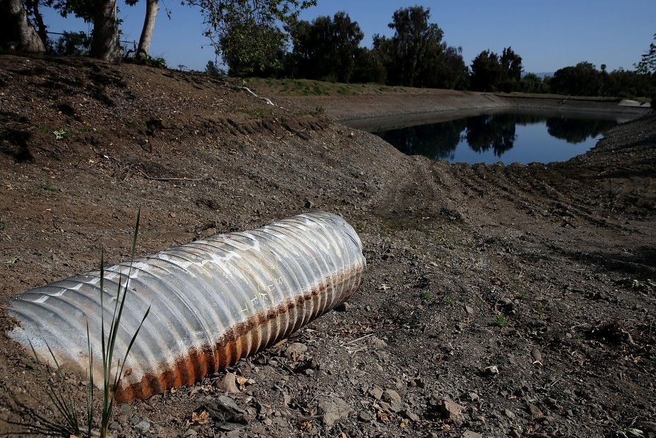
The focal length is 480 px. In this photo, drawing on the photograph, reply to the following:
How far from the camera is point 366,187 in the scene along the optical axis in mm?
12802

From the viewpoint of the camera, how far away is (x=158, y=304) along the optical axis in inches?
133

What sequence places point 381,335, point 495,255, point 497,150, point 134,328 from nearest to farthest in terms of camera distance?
point 134,328 < point 381,335 < point 495,255 < point 497,150

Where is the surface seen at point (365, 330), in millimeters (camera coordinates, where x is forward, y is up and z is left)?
(5365, -1252, -424)

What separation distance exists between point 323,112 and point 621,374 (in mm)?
13980

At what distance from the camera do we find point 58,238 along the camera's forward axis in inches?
239

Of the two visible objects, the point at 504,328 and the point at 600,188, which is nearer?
the point at 504,328

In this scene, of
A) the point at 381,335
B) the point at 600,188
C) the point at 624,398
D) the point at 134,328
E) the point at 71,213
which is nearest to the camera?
the point at 134,328

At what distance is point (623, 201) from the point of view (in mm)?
12497

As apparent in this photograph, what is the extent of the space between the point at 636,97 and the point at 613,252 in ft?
201

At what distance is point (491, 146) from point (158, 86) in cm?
2051

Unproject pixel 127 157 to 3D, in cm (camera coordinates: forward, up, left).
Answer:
(938, 120, 393)

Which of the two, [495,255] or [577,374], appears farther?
[495,255]

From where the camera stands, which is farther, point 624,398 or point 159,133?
point 159,133

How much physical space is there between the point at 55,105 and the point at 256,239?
722 centimetres

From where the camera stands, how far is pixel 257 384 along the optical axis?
146 inches

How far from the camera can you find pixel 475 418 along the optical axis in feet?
12.8

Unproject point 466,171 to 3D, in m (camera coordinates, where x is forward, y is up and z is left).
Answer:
(17.49, 1.74, -5.07)

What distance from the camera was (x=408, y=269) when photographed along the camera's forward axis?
7.25m

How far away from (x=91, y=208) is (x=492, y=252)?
665 cm

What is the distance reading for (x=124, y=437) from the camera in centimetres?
273

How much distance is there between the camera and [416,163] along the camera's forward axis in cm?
1786

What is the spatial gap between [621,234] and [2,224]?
10881 millimetres
